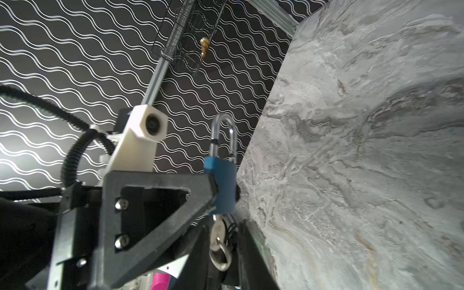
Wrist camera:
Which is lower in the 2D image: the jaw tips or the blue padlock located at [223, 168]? the jaw tips
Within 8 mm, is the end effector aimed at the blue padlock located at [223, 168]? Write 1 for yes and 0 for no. 0
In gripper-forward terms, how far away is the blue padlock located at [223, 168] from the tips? 0.033 m
